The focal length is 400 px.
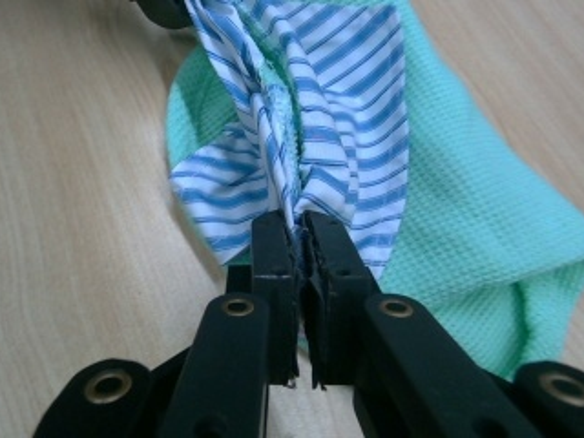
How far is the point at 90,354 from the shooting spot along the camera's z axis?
0.364 feet

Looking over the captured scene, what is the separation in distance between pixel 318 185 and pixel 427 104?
0.065 m

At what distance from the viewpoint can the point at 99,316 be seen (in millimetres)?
116

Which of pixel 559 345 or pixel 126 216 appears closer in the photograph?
pixel 126 216

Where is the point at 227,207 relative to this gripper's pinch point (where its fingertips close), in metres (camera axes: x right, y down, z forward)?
(-0.019, -0.010, 0.004)

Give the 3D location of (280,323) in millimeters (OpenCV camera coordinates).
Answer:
(-2, 20, 76)

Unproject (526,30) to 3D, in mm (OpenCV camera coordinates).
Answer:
(128, -104, 227)

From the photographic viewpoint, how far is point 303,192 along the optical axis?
0.344 feet

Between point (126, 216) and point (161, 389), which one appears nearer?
point (161, 389)

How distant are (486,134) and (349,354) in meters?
0.125

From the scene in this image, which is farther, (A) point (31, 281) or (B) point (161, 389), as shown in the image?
(A) point (31, 281)

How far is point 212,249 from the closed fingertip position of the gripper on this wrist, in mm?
24

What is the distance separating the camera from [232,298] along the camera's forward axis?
0.231ft

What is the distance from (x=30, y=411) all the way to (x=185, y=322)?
0.047m

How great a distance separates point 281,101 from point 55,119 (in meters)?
0.085

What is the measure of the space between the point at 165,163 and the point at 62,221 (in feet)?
0.130

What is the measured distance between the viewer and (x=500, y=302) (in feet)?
0.496

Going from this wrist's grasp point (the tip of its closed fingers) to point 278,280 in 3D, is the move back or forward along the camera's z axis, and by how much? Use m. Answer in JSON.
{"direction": "back", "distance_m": 0.038}

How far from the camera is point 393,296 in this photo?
0.074 m

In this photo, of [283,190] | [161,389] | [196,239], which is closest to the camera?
[161,389]

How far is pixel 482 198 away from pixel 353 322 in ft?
0.307

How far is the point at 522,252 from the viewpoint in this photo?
14.5 centimetres

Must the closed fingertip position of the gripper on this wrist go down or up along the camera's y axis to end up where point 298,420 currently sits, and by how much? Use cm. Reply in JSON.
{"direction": "down", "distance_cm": 5.4}

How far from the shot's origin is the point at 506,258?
142 millimetres

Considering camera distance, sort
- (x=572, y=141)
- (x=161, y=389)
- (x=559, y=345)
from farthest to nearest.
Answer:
(x=572, y=141) > (x=559, y=345) > (x=161, y=389)

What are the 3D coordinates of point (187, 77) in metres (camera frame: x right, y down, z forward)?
(-0.041, -0.055, 0.152)

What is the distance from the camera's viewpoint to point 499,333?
0.483ft
